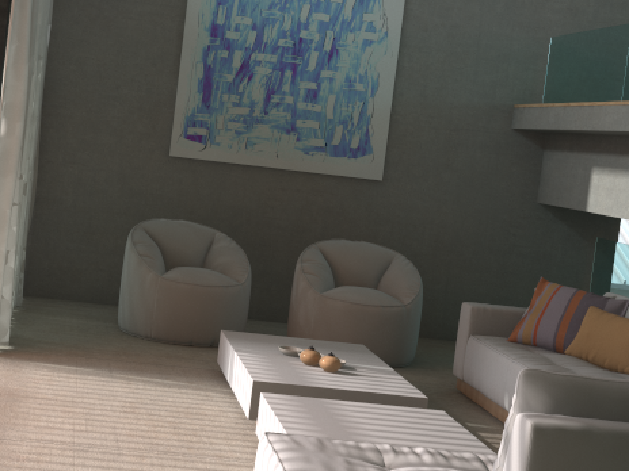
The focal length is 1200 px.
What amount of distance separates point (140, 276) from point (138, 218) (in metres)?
1.36

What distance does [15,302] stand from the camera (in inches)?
336

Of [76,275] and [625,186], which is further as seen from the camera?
[76,275]

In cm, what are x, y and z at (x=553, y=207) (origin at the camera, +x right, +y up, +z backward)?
(193, 23, -1002)

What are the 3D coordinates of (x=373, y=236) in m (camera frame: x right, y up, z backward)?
(0.47, 0.00, -9.77)

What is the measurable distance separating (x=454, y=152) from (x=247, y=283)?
7.80 ft

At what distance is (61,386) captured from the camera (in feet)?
20.9

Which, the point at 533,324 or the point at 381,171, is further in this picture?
the point at 381,171

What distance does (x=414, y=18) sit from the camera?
9.66m

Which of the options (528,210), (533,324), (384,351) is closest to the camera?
(533,324)

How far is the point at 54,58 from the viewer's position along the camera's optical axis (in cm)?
916

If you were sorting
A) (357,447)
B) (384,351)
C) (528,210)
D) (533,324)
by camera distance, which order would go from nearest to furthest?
(357,447) → (533,324) → (384,351) → (528,210)

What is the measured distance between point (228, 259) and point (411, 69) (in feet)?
7.69

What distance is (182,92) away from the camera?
368 inches

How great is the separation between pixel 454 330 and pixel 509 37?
2.42 m

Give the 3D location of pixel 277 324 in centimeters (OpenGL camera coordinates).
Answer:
(-30, -70, -961)

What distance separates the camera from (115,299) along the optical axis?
9.43 metres

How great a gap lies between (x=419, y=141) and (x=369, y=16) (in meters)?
1.08

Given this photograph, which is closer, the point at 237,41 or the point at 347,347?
the point at 347,347

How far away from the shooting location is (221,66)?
9.38m

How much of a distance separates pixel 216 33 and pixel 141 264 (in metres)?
2.20

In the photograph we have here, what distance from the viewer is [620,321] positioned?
23.2 feet

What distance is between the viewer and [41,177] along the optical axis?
9.22 metres
